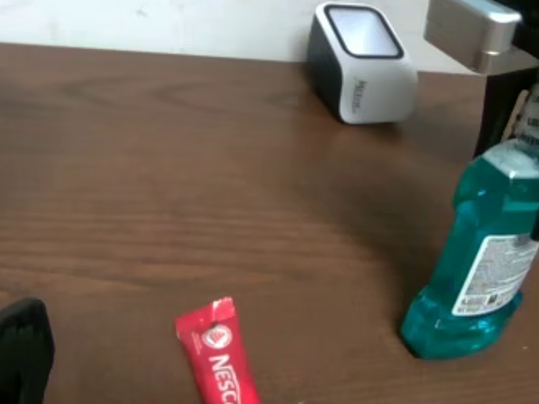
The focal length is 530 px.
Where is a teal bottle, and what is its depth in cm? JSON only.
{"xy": [463, 310], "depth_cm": 28.2}
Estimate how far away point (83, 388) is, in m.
0.255
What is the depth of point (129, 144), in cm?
43.9
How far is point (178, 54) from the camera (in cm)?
60.6
